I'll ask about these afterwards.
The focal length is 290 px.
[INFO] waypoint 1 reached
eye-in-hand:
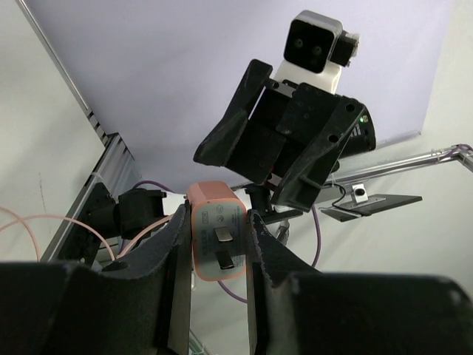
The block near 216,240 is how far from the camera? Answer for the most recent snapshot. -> About 138mm
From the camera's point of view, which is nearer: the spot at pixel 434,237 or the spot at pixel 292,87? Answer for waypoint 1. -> The spot at pixel 292,87
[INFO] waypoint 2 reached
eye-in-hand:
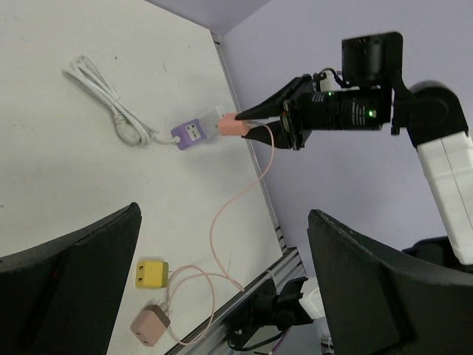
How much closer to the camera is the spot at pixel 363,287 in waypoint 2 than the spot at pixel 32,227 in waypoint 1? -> 346mm
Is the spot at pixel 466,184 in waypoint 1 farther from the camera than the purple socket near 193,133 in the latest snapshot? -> Yes
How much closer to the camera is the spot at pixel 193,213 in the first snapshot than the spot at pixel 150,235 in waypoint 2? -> 367mm
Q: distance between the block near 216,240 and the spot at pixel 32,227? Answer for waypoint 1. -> About 419mm
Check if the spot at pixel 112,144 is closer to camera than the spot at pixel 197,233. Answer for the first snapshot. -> No
